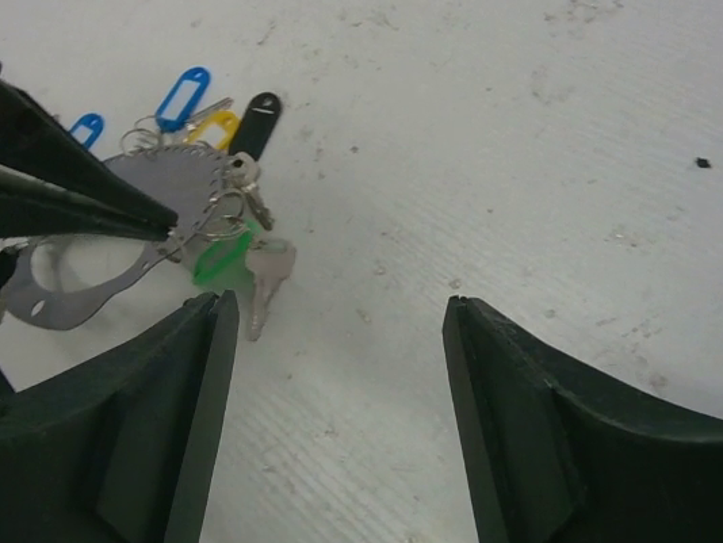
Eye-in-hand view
Question: Moving the yellow tag @ x=217, y=127 away from the photo's centre by pushing: which side is the pusher on, left or right?
A. right
B. left
Answer: A

Question: To slip past the yellow tag @ x=217, y=127 without contact, should the gripper travel along the left or right part of the frame?
A. left
B. right
Answer: B

